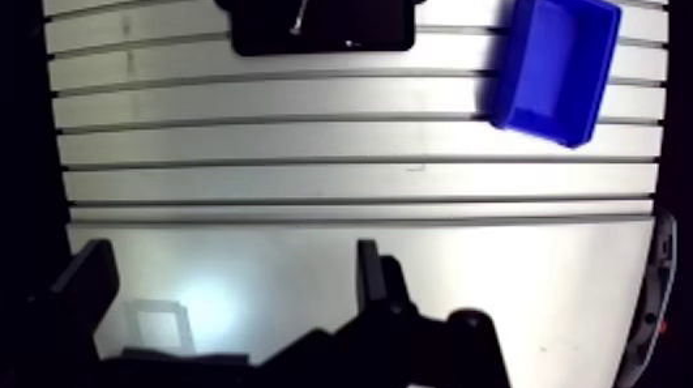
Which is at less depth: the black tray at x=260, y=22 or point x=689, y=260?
black tray at x=260, y=22
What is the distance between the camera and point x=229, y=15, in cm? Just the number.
53.0
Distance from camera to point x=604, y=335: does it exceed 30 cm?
yes
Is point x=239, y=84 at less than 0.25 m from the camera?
no
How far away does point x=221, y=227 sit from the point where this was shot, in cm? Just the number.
60.0
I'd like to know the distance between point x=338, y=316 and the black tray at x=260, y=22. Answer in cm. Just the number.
37.4
